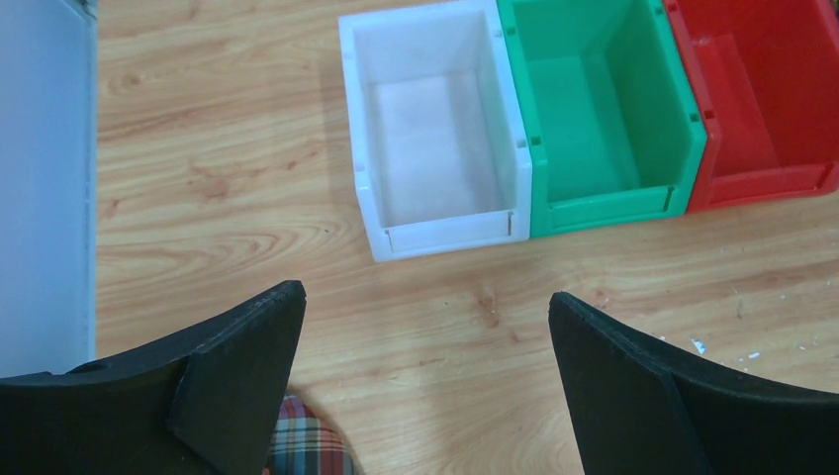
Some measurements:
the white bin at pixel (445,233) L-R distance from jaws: Right 1.2cm
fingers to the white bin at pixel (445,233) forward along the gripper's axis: 12.8cm
